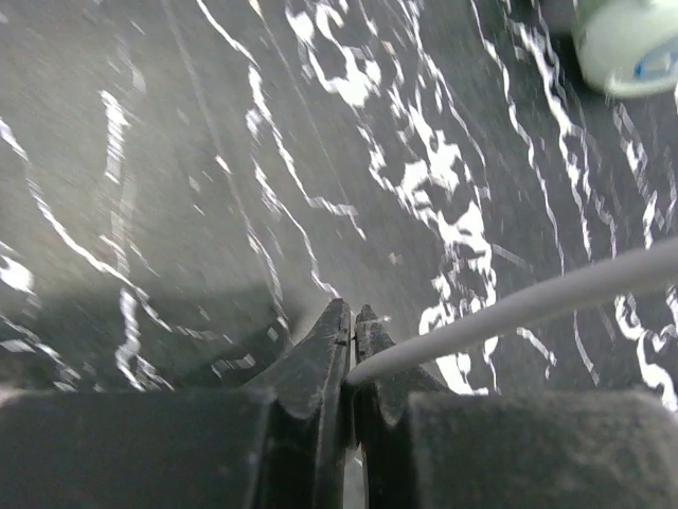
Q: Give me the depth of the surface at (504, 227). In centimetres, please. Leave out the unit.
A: 22.4
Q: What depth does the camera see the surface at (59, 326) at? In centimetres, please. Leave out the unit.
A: 13.4
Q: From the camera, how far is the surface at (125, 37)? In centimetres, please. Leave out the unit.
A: 15.0
